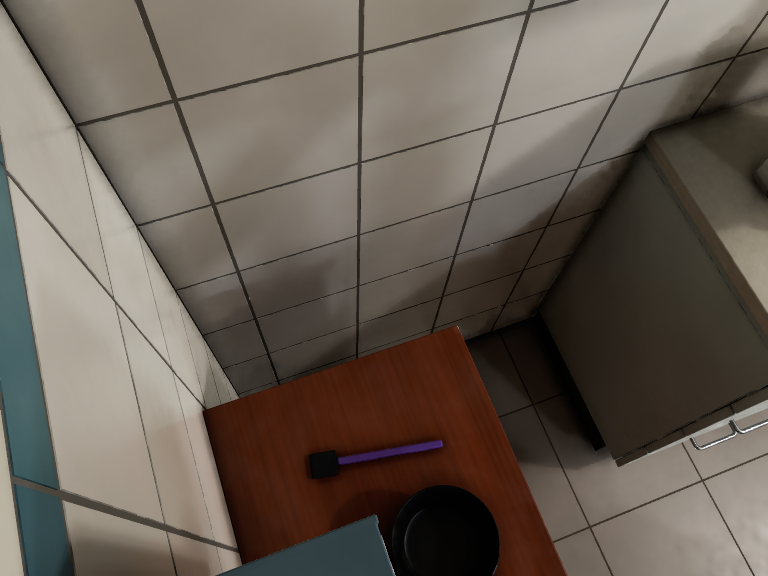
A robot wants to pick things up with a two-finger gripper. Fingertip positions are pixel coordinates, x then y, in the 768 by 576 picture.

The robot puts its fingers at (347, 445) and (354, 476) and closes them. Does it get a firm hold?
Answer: Yes

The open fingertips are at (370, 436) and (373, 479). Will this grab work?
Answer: Yes

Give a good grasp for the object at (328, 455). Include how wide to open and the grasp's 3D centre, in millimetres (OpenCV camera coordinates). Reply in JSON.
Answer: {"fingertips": [[374, 444], [378, 468]], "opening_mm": 32, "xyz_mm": [-10, 220, 868]}

